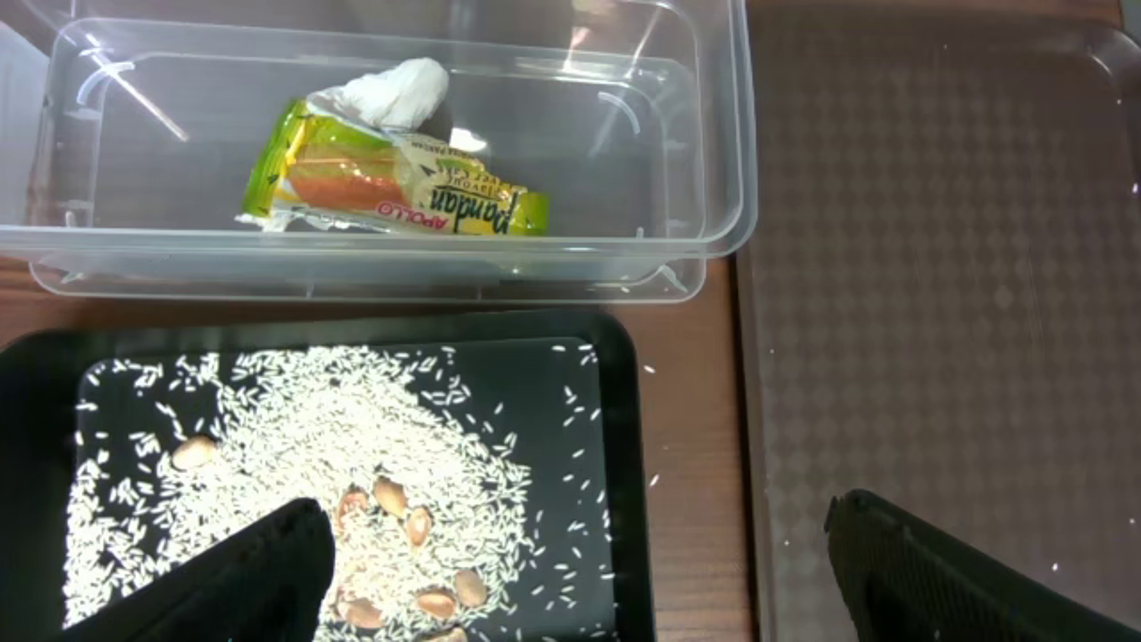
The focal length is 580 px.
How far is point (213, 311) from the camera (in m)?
0.281
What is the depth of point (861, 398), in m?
0.326
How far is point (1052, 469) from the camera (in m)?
0.337
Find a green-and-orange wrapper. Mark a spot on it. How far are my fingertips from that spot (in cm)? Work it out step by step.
Where the fingertips would meet: at (569, 527), depth: about 9.5 cm
Green-and-orange wrapper: at (385, 179), depth: about 27.3 cm
Forward = object depth - fingertip depth = 27.3 - 9.5 = 17.8 cm
Right of the fingertips: about -8.8 cm
Down from the fingertips: about -10.1 cm
Total distance = sqrt(forward^2 + right^2 + down^2) = sqrt(17.8^2 + (-8.8)^2 + (-10.1)^2) = 22.3 cm
